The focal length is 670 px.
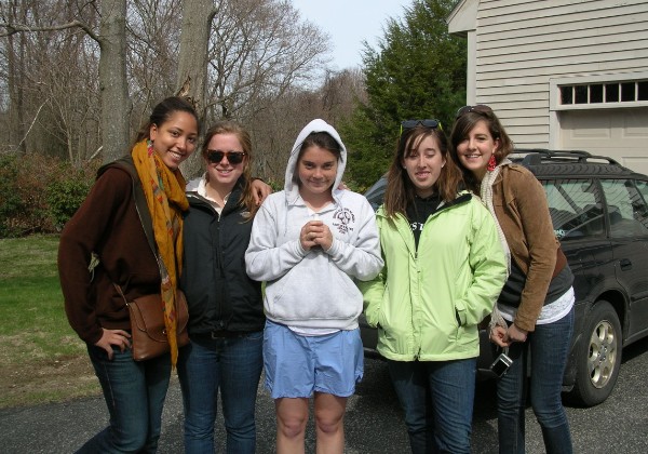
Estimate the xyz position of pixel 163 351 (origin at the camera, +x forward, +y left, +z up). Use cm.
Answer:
(287, 69, -53)

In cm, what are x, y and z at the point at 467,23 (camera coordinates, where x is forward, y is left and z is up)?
(1181, -252, 359)

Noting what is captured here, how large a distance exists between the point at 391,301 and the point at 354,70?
3989cm

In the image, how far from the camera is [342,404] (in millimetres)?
3010

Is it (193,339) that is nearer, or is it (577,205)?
(193,339)

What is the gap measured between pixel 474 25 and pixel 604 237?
308 inches

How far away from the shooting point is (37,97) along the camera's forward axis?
25.8 m

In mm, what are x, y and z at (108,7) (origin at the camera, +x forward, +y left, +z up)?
(8281, 2664, 2717)

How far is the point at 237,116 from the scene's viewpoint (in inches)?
1228

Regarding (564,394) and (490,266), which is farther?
(564,394)

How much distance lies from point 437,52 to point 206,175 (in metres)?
17.1

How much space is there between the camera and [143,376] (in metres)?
2.90

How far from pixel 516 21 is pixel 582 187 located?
733 cm

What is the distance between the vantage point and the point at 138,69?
74.5ft

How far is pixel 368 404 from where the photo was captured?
16.1 ft

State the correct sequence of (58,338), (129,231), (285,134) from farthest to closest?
(285,134), (58,338), (129,231)

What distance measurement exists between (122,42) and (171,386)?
487cm

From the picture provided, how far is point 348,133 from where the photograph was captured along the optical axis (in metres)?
20.9

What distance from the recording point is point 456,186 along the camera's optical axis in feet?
9.82

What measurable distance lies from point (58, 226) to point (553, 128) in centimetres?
1112

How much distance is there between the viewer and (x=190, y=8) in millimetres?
7977

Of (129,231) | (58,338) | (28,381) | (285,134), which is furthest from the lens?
(285,134)

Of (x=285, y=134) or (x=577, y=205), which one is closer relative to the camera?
(x=577, y=205)
